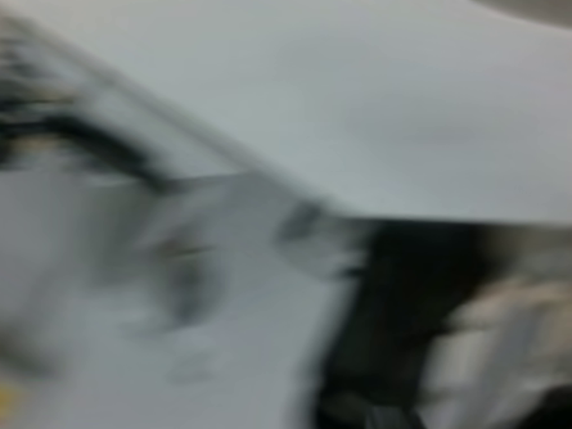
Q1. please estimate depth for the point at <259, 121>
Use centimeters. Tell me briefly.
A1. 68.8 centimetres.

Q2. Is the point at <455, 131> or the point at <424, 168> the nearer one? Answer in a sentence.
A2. Pretty sure it's the point at <455, 131>.

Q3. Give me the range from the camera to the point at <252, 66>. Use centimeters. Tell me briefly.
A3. 55.7 centimetres.

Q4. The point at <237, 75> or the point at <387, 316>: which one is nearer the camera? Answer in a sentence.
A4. The point at <237, 75> is nearer the lens.

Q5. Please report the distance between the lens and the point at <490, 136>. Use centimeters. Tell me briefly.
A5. Roughly 48.5 centimetres.

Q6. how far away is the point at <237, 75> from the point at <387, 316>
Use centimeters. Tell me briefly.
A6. Just about 48.7 centimetres.

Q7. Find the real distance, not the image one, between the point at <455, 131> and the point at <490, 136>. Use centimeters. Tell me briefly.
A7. Looks like 2.4 centimetres.

